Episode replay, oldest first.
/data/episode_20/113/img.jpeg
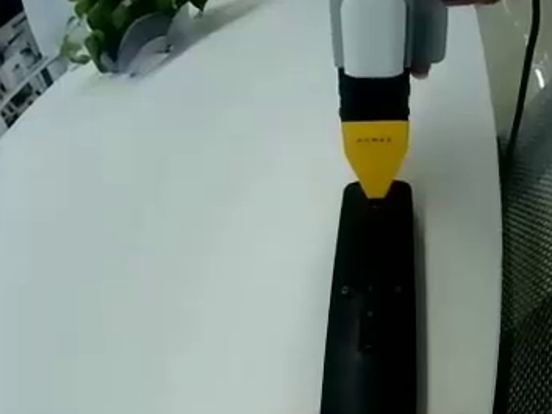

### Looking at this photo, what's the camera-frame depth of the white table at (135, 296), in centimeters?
18.3 cm.

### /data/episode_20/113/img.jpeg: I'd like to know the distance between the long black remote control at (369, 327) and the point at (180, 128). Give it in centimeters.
25.2 cm.

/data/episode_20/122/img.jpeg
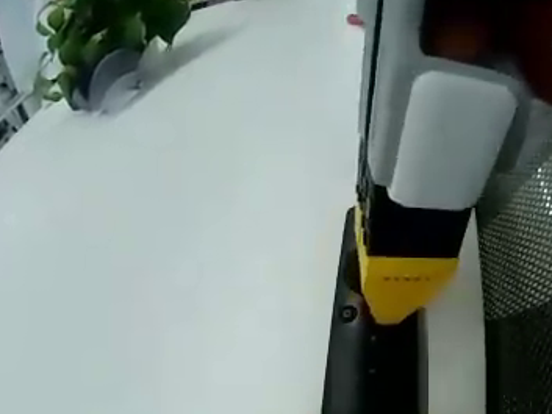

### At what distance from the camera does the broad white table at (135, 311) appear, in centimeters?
18.1 cm.

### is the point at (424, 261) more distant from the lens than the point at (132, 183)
No.

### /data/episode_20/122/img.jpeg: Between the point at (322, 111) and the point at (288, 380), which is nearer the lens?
The point at (288, 380).

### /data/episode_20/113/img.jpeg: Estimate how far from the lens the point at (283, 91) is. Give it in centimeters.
29.2 cm.

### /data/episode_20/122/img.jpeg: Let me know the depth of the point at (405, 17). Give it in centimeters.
4.7 cm.

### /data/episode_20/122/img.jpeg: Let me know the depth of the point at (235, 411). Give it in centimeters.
12.8 cm.

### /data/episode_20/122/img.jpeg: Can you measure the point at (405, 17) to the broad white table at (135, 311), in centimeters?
19.4 cm.

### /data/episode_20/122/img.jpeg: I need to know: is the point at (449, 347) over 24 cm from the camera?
No.

